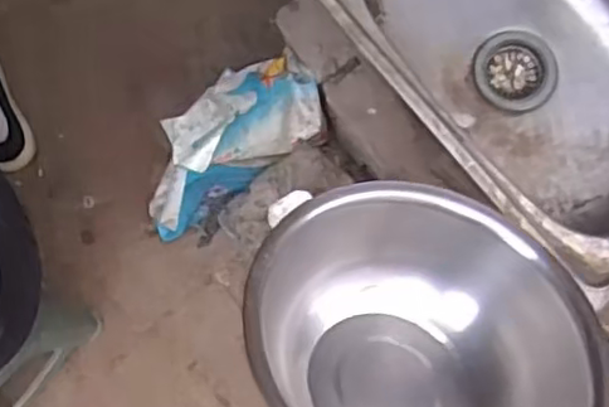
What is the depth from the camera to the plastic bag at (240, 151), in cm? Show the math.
Edge pixels: (148, 210), (317, 85)
Physical span across the view ≈ 32.7 cm
Apparent span = √((317 - 148)² + (210 - 85)²) = 210 px
Focal length ≈ 790 px
Depth = focal length × physical span / apparent span = 790 × 32.7 / 210 = 123.0 cm
